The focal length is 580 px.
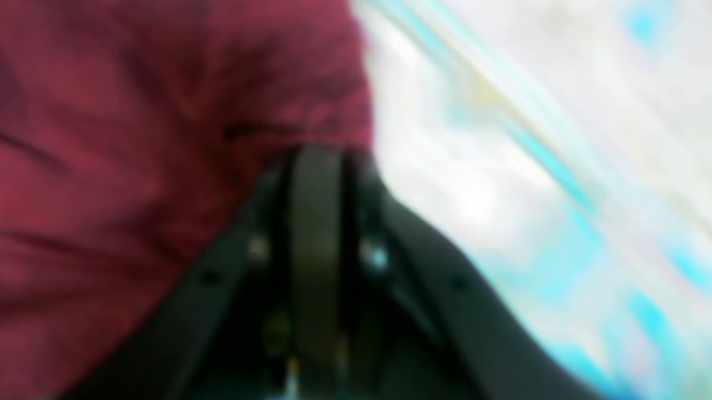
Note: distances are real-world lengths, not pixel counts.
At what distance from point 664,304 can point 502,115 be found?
0.058 meters

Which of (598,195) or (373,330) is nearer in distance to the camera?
(373,330)

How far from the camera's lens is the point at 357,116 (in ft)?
0.427

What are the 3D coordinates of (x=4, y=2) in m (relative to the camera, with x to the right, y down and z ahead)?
(-0.075, -0.042, 0.123)

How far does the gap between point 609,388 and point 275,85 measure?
0.339 feet

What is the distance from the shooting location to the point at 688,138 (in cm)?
13.8

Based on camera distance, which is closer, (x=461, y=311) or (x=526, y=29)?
(x=461, y=311)

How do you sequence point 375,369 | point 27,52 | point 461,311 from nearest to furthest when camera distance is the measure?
point 461,311 → point 375,369 → point 27,52

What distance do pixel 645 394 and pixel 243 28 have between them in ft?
0.407

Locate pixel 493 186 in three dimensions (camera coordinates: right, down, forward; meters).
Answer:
(0.031, -0.003, 0.136)

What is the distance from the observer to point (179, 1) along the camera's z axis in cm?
12.7

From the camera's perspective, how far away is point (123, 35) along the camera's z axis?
0.127 meters

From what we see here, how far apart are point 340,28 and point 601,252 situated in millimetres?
79

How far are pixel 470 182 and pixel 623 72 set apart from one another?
43 mm

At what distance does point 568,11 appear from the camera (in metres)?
0.137

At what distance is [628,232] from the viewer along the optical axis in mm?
137

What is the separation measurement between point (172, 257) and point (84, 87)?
1.64 inches

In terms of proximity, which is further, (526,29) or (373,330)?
(526,29)

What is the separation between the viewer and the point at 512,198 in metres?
0.136

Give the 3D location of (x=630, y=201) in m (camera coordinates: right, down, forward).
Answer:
(0.063, 0.001, 0.137)

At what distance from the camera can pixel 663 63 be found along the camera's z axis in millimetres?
138

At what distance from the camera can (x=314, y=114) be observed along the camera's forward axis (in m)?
0.125

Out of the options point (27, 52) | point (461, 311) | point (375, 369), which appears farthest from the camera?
point (27, 52)
